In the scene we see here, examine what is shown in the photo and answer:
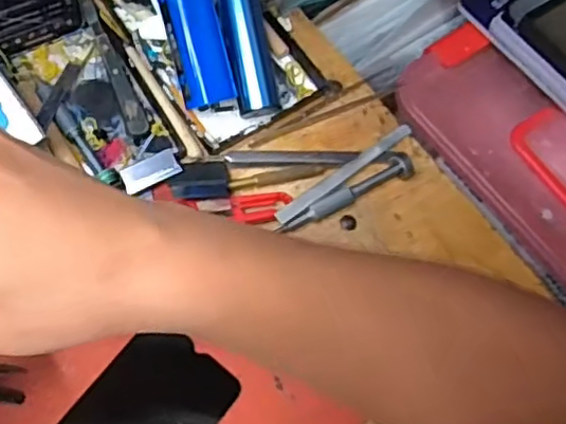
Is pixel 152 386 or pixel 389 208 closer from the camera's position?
pixel 389 208

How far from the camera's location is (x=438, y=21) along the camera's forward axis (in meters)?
0.643

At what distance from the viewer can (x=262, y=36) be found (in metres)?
0.483

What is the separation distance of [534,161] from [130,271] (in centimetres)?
40.6

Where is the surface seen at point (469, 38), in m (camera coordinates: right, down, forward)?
(0.156, -0.149, 0.582)

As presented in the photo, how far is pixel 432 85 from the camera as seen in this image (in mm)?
565

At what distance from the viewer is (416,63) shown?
1.881 feet

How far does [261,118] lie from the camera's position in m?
0.468

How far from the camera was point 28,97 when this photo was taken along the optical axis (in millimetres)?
443

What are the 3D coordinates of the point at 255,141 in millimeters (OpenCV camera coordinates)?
(-21, -52, 478)

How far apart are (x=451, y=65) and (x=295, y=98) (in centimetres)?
15.9

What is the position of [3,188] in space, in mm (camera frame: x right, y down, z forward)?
(-92, -8, 212)

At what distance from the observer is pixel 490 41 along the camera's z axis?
579mm

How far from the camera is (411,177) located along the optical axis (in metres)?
0.488

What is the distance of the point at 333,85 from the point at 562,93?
187 millimetres

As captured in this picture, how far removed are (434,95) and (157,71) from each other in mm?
230

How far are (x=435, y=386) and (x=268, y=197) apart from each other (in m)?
0.199

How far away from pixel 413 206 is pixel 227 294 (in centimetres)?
26.1

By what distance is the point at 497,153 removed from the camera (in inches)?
21.67
